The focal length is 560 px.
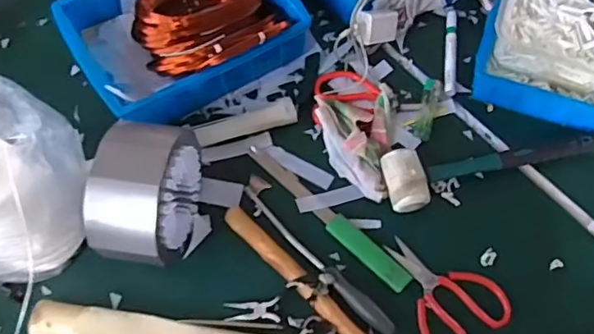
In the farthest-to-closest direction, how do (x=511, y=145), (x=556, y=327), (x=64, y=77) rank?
(x=64, y=77)
(x=511, y=145)
(x=556, y=327)

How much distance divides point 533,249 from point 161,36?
54.0 centimetres

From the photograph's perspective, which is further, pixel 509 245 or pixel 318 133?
pixel 318 133

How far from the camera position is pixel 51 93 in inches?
30.56

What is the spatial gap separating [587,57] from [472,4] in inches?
8.47

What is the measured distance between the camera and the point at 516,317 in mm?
624

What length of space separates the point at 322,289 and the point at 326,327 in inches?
1.66

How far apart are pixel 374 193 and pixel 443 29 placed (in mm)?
274

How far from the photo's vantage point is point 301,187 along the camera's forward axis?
2.302 feet

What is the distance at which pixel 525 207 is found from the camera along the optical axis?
670mm

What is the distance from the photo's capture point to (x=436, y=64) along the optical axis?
0.761m

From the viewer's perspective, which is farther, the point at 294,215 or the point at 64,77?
the point at 64,77

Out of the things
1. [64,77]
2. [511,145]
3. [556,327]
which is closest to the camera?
[556,327]

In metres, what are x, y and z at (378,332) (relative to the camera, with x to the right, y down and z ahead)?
(0.092, 0.185, 0.617)

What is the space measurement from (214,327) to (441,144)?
367 millimetres

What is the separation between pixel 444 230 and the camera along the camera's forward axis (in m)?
0.669

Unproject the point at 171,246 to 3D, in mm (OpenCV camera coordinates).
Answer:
(-137, 87, 618)

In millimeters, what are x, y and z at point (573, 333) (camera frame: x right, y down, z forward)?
(321, 193, 623)

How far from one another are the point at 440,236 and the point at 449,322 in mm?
103

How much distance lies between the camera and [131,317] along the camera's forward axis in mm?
614

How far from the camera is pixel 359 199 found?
683mm

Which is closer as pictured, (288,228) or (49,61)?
(288,228)

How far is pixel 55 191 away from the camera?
60.5cm
